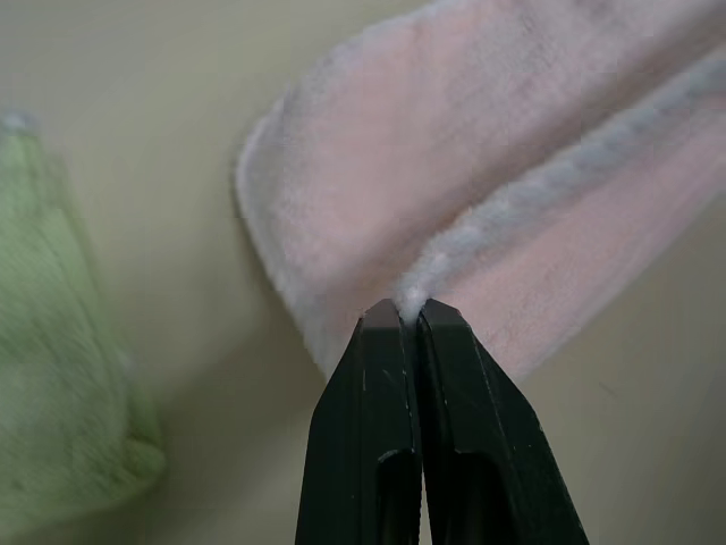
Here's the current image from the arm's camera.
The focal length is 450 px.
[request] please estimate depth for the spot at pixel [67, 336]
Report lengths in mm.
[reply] Around 149 mm.
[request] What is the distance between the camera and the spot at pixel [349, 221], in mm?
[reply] Around 165 mm.
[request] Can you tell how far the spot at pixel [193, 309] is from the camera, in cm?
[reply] Around 17.8 cm.
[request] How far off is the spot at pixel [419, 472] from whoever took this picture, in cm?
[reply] Around 6.1 cm.
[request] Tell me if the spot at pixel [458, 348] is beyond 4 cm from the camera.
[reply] Yes.
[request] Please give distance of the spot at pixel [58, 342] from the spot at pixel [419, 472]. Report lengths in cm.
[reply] Around 13.9 cm.
